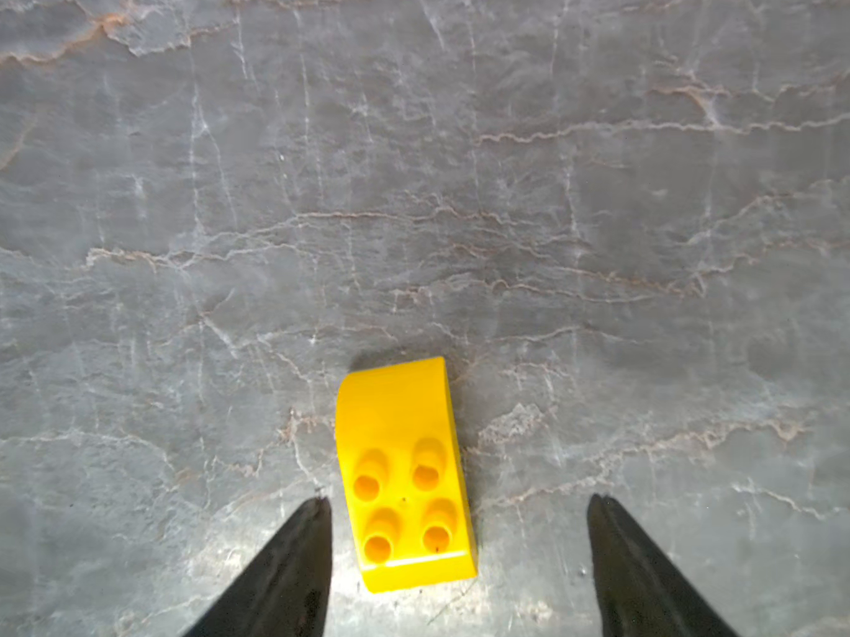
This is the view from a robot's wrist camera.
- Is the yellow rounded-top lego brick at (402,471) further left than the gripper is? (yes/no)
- yes
